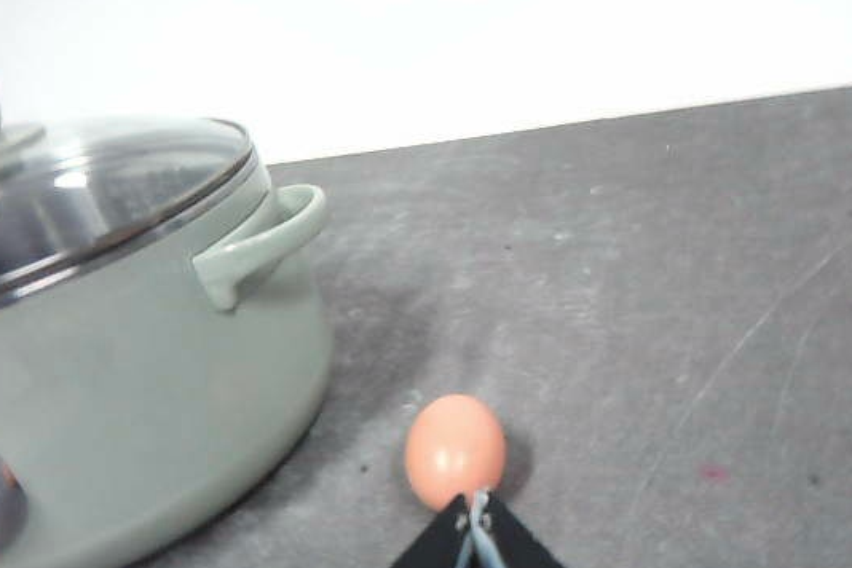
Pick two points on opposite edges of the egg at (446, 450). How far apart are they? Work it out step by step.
Actual size ~ 4.3 cm
Opposite edges: (406, 467), (501, 429)
Size in pixels = sqrt((501 - 406)**2 + (467 - 429)**2) = 102 px
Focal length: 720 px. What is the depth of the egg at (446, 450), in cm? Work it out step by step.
Depth = focal length * actual size / size in pixels = 720 * 4.3 / 102 = 30.4 cm
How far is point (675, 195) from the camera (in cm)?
54.2
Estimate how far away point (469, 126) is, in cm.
77.7
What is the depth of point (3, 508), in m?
0.255
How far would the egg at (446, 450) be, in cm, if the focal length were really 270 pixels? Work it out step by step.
Depth = focal length * actual size / size in pixels = 270 * 4.3 / 102 = 11.4 cm
